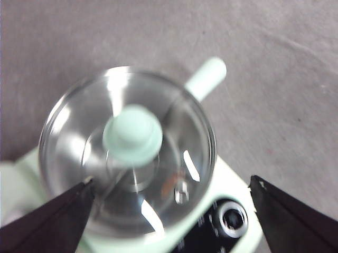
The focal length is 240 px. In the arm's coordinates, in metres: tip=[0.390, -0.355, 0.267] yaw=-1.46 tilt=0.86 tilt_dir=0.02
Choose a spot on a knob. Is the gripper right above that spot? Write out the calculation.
Knob: at (132, 134)
Going straight down, the gripper lands at: (162, 214)
Gap right in the picture ~ -0.027 m
Gap up in the picture ~ 0.048 m
Picture right, in the arm's axes = (cos(yaw), sin(yaw)) = (cos(-1.46), sin(-1.46)) = (0.111, -0.994)
Picture up, in the arm's axes = (-sin(yaw), cos(yaw)) = (0.994, 0.111)
Move = gap right * picture right + gap up * picture up = -0.027 * (0.111, -0.994) + 0.048 * (0.994, 0.111) = (0.045, 0.032) m
Goal = tip + move = (0.390, -0.355) + (0.045, 0.032) = (0.435, -0.323) m
Length of the move = sqrt(0.045**2 + 0.032**2) = 0.055 m
Lined up (within 0.02 m)? 0.055 >= 0.02, so no
